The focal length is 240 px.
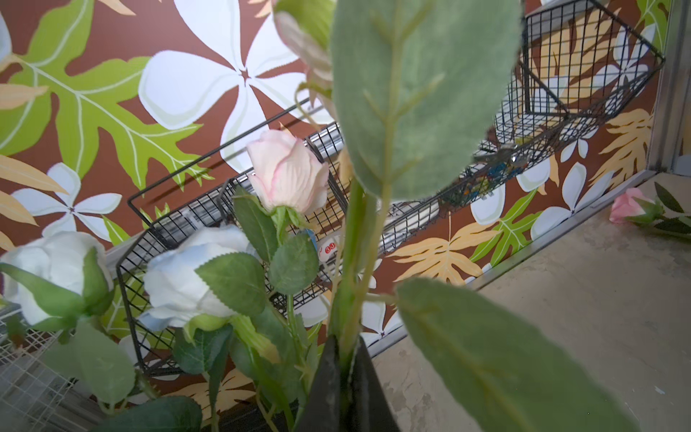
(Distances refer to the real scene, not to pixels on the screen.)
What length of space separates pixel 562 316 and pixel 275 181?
491mm

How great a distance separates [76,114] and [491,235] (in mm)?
666

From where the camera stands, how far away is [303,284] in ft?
0.574

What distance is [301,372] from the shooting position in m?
0.167

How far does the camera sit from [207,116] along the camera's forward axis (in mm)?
296

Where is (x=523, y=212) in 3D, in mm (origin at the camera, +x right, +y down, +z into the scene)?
(378, -2, 509)

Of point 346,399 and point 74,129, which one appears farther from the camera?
point 74,129

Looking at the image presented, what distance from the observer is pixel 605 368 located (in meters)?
0.324

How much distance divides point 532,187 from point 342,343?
1.858 feet

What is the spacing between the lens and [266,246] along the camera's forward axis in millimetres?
168

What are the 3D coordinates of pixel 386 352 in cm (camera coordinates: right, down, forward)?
(8.3, 25.3, 47.0)

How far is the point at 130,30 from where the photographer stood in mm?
250

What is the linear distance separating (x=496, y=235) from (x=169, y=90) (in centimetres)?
59.9

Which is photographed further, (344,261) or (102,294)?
(102,294)

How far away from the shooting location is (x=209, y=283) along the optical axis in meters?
0.129

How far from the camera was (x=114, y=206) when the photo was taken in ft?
0.994

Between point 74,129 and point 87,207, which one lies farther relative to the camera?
point 87,207

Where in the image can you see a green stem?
(355, 242)
